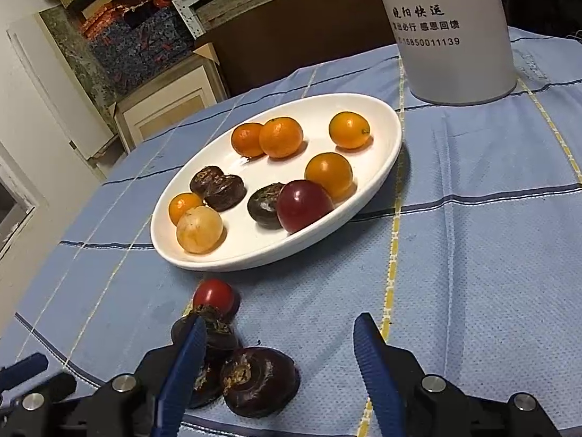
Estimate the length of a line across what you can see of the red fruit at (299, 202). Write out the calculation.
True span ≈ 3.7 cm
Edge pixels: (278, 216), (323, 188)
Apparent span = sqrt((323 - 278)^2 + (216 - 188)^2) = 53 px
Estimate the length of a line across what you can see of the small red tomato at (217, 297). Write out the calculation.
True span ≈ 3.0 cm
Edge pixels: (196, 290), (236, 303)
Apparent span = sqrt((236 - 196)^2 + (303 - 290)^2) = 42 px
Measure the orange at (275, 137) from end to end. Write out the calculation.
True span ≈ 4.6 cm
Edge pixels: (258, 137), (302, 137)
Apparent span = 302 - 258 = 44 px
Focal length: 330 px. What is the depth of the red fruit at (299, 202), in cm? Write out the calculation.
Distance from the camera = focal length * true span / apparent span = 330 * 3.7 / 53 = 23.0 cm
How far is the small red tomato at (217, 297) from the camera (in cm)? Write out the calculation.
Distance from the camera = focal length * true span / apparent span = 330 * 3.0 / 42 = 23.6 cm
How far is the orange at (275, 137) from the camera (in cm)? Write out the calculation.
Distance from the camera = focal length * true span / apparent span = 330 * 4.6 / 44 = 34.5 cm
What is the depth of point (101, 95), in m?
1.366
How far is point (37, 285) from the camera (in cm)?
46.1
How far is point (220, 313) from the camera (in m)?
0.203
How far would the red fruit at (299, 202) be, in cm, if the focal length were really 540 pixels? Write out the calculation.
Distance from the camera = focal length * true span / apparent span = 540 * 3.7 / 53 = 37.7 cm
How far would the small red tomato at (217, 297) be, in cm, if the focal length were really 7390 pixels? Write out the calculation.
Distance from the camera = focal length * true span / apparent span = 7390 * 3.0 / 42 = 527.9 cm
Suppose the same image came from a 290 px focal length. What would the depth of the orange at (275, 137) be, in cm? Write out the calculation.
Distance from the camera = focal length * true span / apparent span = 290 * 4.6 / 44 = 30.3 cm
